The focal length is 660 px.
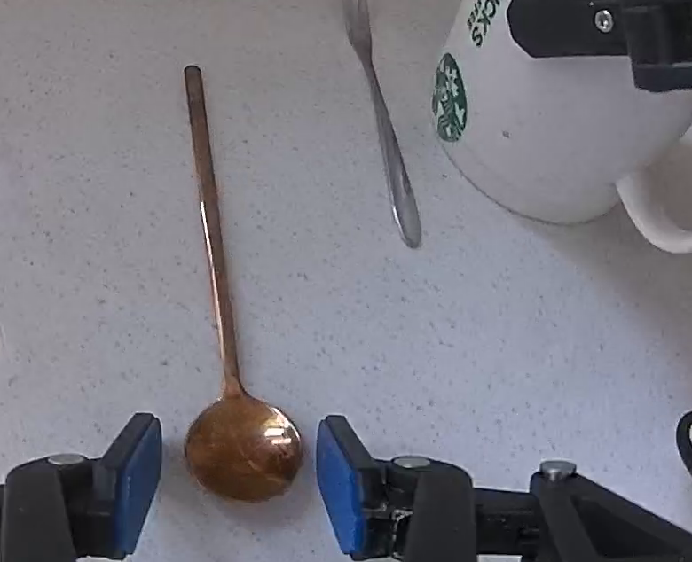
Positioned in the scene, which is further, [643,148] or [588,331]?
[588,331]

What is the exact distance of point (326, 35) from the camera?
10.34 inches

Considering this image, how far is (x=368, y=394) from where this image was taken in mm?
193

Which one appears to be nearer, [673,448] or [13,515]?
[13,515]

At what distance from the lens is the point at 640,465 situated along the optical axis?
7.93 inches

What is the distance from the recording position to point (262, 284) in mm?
203

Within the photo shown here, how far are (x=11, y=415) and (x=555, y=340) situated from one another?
0.562 ft

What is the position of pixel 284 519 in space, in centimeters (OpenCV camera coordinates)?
(-1.5, 6.4, 17.2)

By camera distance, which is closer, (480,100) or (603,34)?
(603,34)

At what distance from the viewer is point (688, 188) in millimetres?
269

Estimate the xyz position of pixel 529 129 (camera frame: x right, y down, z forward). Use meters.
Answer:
(0.059, -0.047, 0.202)

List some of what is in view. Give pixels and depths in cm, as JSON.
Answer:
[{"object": "copper spoon", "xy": [233, 403], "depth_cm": 17.9}, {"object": "small fork", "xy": [380, 111], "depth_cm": 24.7}]

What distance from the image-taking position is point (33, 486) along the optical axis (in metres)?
0.087

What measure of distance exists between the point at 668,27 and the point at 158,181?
6.32 inches

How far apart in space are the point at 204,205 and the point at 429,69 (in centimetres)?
11.7

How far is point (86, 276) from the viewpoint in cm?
19.1

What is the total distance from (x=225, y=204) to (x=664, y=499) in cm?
17.8

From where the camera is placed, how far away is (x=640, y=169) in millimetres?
204
